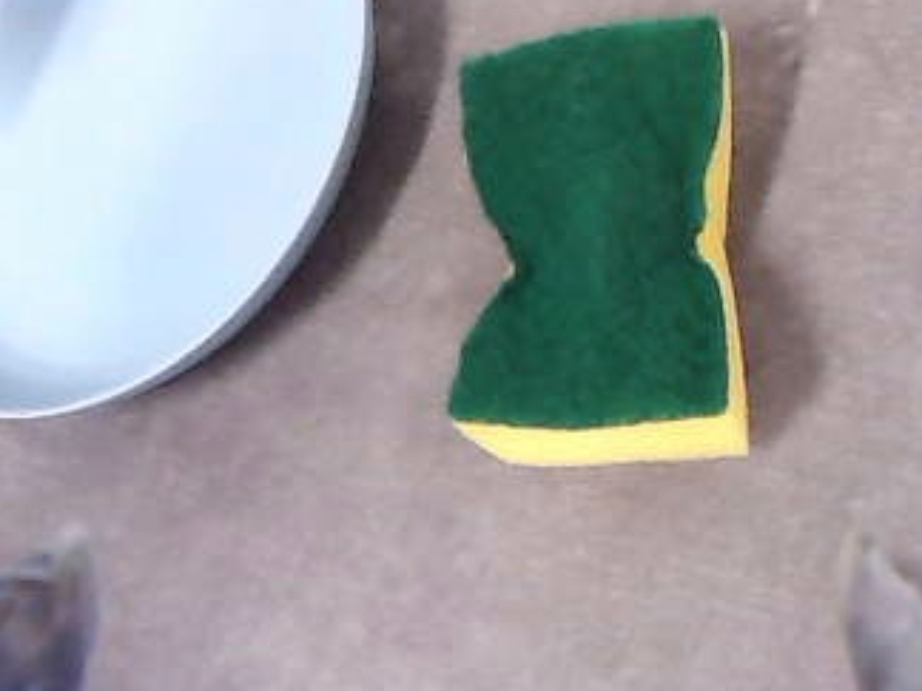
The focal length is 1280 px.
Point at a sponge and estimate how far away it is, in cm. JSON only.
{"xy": [601, 356], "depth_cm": 28.5}
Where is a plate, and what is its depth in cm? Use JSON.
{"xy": [83, 183], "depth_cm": 41.4}
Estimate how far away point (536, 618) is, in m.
0.313
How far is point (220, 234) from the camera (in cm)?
38.2
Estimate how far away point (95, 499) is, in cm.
38.3
